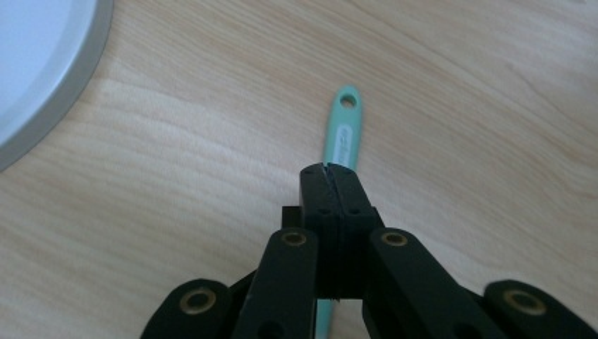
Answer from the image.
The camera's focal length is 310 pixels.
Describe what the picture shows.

A black gripper is positioned above a teal handle on a light wood-grain surface, with part of a round, pale object with a grey rim at the upper left.

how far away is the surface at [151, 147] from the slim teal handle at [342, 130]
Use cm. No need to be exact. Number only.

9

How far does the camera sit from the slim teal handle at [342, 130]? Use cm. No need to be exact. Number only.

14

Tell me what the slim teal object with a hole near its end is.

It looks like the handle of a utensil or similar tool.

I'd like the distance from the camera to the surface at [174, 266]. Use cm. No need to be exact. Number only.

13

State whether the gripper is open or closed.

The gripper is closed, with its fingertips together.

